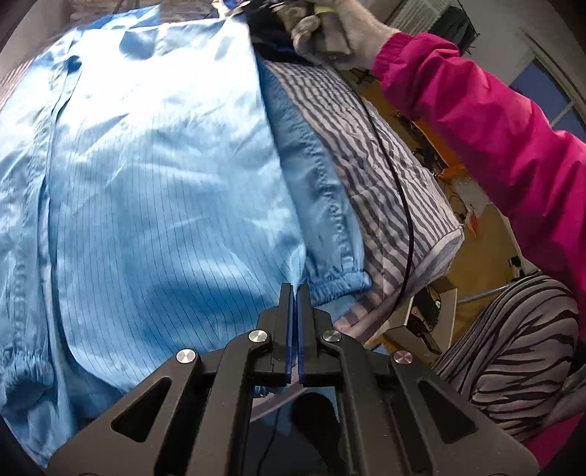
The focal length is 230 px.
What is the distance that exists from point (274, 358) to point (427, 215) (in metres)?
0.354

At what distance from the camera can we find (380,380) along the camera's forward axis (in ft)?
0.209

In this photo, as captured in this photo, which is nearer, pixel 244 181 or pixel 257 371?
pixel 257 371

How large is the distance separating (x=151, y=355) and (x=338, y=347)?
0.370 ft

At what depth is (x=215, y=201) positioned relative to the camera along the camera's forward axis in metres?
0.163

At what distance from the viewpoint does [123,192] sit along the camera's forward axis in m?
0.138

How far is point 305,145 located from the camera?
251 mm

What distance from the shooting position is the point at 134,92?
0.188 meters

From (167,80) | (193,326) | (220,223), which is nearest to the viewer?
(193,326)

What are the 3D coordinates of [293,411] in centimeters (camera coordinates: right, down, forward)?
(0.1, 35.3, 37.2)

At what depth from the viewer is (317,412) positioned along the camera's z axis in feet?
1.238

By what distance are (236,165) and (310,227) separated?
84 mm

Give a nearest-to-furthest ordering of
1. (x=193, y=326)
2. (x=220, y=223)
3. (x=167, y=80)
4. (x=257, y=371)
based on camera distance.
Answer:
(x=257, y=371) → (x=193, y=326) → (x=220, y=223) → (x=167, y=80)

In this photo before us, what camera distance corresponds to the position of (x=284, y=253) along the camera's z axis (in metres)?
0.155

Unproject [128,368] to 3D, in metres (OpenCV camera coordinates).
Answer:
(-0.099, 0.080, 0.095)

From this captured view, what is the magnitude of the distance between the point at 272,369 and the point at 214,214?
121 millimetres

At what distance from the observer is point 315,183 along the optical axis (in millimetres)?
231

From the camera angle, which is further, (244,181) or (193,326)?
(244,181)

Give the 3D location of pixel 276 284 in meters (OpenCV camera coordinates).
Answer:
(-0.011, 0.031, 0.149)

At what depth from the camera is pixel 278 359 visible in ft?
0.234

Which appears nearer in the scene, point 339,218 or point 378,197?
point 339,218

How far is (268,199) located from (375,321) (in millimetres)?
148

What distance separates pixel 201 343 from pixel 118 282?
0.068 metres
